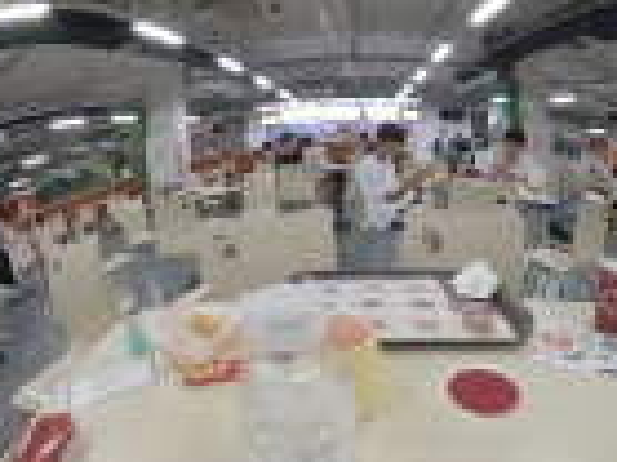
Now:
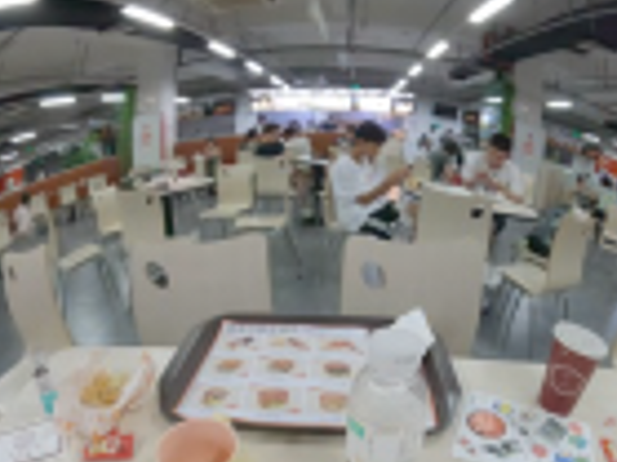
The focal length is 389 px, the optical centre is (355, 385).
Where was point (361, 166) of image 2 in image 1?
[385, 166]
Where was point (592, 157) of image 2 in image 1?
[599, 150]
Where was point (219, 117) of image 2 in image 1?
[229, 134]
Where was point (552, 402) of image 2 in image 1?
[606, 323]
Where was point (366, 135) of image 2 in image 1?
[388, 135]
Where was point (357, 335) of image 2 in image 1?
[429, 282]
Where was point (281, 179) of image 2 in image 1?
[306, 185]
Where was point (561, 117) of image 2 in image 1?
[566, 113]
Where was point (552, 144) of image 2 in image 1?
[559, 140]
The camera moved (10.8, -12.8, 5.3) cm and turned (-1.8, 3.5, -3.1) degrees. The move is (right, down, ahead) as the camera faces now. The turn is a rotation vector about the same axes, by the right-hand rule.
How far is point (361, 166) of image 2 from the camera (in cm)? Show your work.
In image 1: (385, 166)
Lens distortion: too large to triangulate
Depth ≈ 229.1 cm
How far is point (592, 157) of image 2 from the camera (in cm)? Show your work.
In image 1: (599, 150)
Lens distortion: too large to triangulate
Depth ≈ 538.1 cm
